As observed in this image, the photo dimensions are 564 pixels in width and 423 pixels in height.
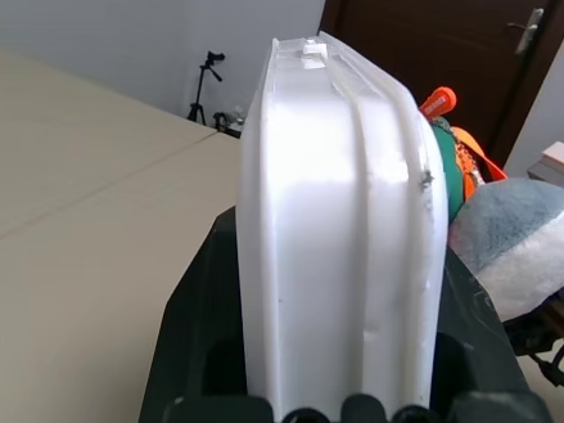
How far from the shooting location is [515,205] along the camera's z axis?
24.8 centimetres

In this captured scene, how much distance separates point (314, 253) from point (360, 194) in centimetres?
1.1

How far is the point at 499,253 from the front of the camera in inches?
9.55

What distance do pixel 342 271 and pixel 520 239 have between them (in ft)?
0.637

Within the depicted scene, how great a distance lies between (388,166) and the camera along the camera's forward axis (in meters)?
0.073

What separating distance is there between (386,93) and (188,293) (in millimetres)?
49

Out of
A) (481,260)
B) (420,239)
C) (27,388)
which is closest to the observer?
(420,239)

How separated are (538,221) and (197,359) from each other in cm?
21.1

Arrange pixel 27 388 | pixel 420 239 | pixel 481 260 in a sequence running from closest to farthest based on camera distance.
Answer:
pixel 420 239
pixel 481 260
pixel 27 388

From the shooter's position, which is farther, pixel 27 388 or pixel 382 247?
pixel 27 388

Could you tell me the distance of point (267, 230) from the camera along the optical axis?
73 millimetres

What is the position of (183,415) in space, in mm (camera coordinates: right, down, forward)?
(-13, 27, 67)

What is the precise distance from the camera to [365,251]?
0.074m

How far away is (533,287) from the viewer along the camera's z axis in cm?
24.2

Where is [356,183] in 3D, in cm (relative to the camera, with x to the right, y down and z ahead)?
(1.1, -0.4, 7.3)

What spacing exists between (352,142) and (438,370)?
39mm

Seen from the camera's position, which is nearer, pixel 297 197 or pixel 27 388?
pixel 297 197

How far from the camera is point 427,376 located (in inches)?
3.04

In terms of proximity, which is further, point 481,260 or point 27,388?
point 27,388

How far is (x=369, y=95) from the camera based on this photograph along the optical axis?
8.2 cm

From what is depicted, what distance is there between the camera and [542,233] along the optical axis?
9.33 inches

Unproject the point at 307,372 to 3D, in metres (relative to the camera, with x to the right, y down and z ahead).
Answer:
(0.004, 0.025, 0.078)
